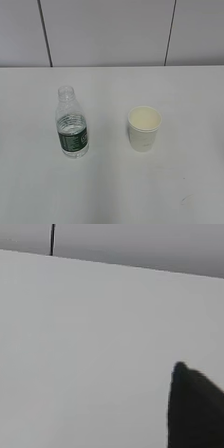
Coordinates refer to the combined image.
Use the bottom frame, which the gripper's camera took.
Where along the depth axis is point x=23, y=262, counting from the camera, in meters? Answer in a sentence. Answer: Relative to the camera, point x=23, y=262 sits at a depth of 0.666 meters.
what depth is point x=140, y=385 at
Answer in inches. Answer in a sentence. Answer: Relative to the camera, point x=140, y=385 sits at a depth of 20.0 inches.
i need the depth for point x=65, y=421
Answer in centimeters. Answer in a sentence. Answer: Point x=65, y=421 is at a depth of 45.7 centimeters.
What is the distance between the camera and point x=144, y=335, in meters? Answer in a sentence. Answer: In camera coordinates, point x=144, y=335 has a depth of 0.573 meters.
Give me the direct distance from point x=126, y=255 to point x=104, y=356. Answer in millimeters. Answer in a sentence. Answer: Measured point to point, point x=126, y=255 and point x=104, y=356 are 227 millimeters apart.
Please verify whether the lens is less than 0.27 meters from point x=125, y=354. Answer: Nope
